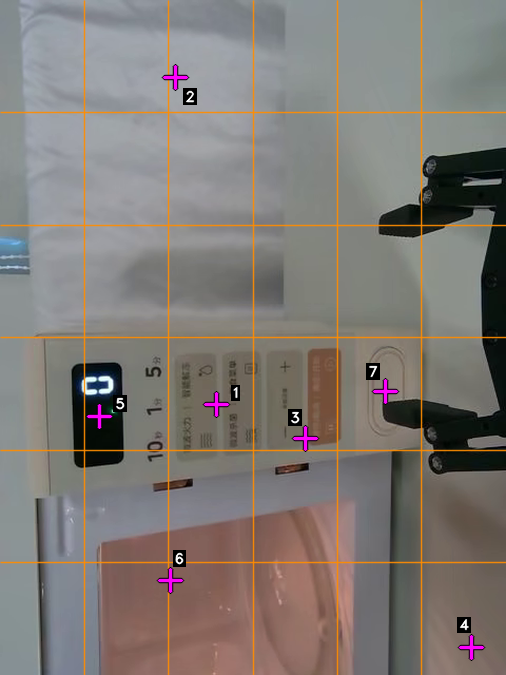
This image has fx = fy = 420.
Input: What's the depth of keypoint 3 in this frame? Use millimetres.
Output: Roughly 252 millimeters from the viewpoint.
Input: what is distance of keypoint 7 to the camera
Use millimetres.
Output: About 271 millimeters.
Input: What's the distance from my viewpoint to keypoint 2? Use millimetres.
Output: About 542 millimeters.
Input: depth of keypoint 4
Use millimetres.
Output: 260 millimeters, roughly.
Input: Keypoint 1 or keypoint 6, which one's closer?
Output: Keypoint 1 is closest.
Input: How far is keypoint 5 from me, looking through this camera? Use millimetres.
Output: About 210 millimeters from the camera.
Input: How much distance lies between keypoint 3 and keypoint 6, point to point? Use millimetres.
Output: About 368 millimeters.
